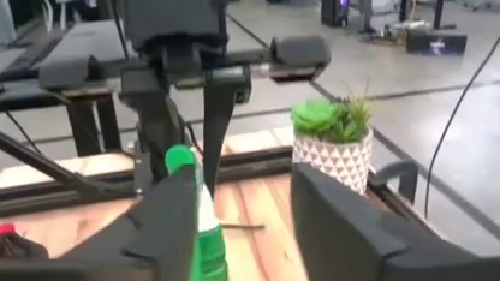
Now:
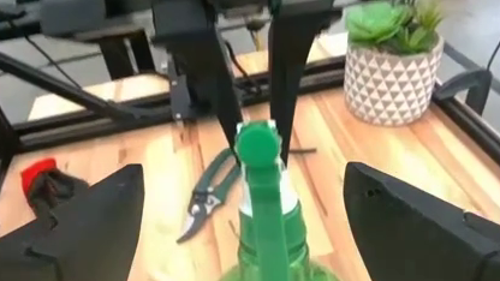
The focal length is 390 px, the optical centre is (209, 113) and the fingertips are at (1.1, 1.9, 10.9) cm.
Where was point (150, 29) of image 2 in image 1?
[118, 89]
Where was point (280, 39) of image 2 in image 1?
[209, 99]
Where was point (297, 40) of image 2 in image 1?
[221, 101]
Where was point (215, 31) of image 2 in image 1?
[166, 95]
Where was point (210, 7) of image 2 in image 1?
[164, 78]
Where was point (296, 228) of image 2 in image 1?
[213, 244]
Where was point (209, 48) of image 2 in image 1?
[160, 105]
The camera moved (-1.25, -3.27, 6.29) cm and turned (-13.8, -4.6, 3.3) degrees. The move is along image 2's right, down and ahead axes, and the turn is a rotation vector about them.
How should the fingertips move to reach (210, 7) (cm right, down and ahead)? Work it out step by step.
Same point in image 1: (164, 78)
Lens distortion: small
With the camera's turn undone = (164, 78) rotated by (13.8, 4.6, -3.3) degrees = (189, -18)
Disparity in y = -18 - 7 = -25 px
Pixels from centre = -18 - 113 = -131 px
Depth = (focal length × move down - pixels from centre × move ahead) / disparity = (390 × (-3.27) - (-131) × 6.29) / (-25) = (-1275.3 - (-823.99)) / (-25) = -451.31 / (-25) = 18.1 cm
Right of the camera = (x - centre x) × depth / focal length = (210 - 209) × 18.1 / 390 = 0.0 cm
Down from the camera = (y - centre y) × depth / focal length = (7 - 113) × 18.1 / 390 = -4.9 cm
From the fingertips = (right, down, depth) - fingertips = (0.0, -4.9, 18.1) - (1.1, 1.9, 10.9) = (-1.1, -6.8, 7.2) cm
Would closing now pinch that exact spot? no
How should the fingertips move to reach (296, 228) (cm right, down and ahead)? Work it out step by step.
Same point in image 1: (213, 244)
Lens distortion: small
With the camera's turn undone = (213, 244) rotated by (13.8, 4.6, -3.3) degrees = (248, 145)
Disparity in y = 145 - 228 = -83 px
Pixels from centre = 145 - 113 = 32 px
Depth = (focal length × move down - pixels from centre × move ahead) / disparity = (390 × (-3.27) - 32 × 6.29) / (-83) = (-1275.3 - 201.28) / (-83) = -1476.58 / (-83) = 17.8 cm
Right of the camera = (x - centre x) × depth / focal length = (296 - 209) × 17.8 / 390 = 4.0 cm
Down from the camera = (y - centre y) × depth / focal length = (228 - 113) × 17.8 / 390 = 5.2 cm
From the fingertips = (right, down, depth) - fingertips = (4.0, 5.2, 17.8) - (1.1, 1.9, 10.9) = (2.9, 3.3, 6.9) cm
Would closing now pinch that exact spot? no
